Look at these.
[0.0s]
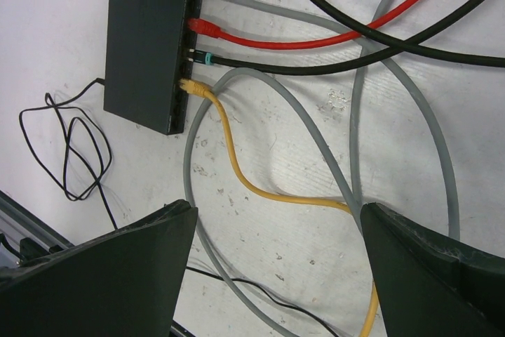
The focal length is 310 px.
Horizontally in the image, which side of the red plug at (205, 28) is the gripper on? Right
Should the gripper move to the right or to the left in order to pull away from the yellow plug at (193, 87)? Right
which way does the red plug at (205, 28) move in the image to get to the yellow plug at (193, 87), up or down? Down
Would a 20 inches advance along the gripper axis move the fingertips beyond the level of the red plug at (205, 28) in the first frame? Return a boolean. True
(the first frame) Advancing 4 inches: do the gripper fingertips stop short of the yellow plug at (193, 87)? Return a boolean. True
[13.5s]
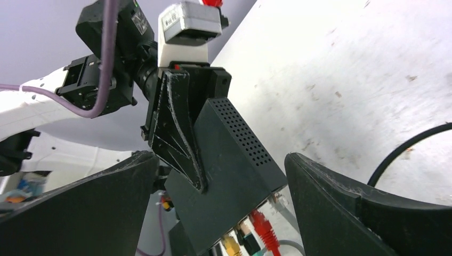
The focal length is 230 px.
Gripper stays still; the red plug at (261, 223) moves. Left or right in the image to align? Left
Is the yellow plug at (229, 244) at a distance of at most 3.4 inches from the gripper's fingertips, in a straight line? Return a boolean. False
